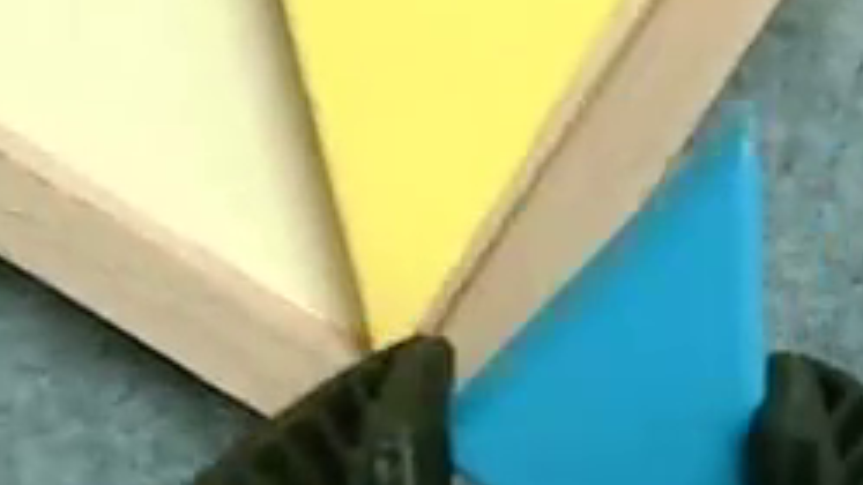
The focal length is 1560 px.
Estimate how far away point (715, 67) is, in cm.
16.2
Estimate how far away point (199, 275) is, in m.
0.16
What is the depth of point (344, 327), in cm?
16.7
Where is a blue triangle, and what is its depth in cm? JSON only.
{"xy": [608, 420], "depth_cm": 11.8}
